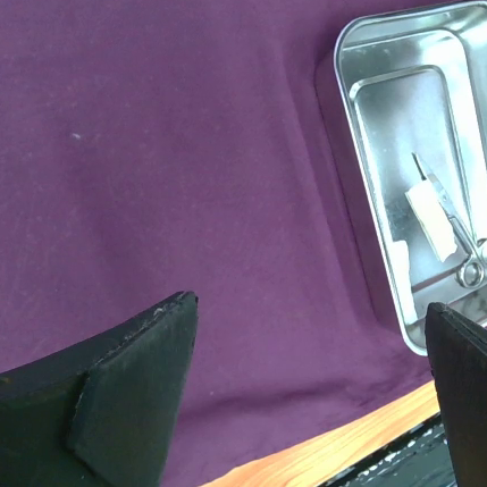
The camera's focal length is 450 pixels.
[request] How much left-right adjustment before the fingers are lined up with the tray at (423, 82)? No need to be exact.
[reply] Right: 86 millimetres
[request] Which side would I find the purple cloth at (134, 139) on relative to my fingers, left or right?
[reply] Left
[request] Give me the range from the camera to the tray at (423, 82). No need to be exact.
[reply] 355 millimetres
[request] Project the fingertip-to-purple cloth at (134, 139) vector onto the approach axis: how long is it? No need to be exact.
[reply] 140 millimetres
